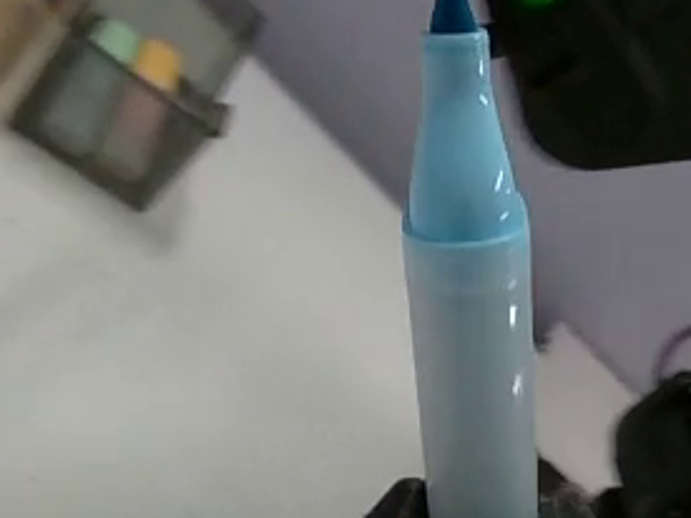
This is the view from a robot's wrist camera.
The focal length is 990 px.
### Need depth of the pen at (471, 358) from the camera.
About 10.9 cm

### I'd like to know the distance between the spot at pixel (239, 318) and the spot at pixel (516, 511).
About 40.4 cm

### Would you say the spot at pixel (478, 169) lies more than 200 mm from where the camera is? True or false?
False

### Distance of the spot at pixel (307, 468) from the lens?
About 46.8 cm

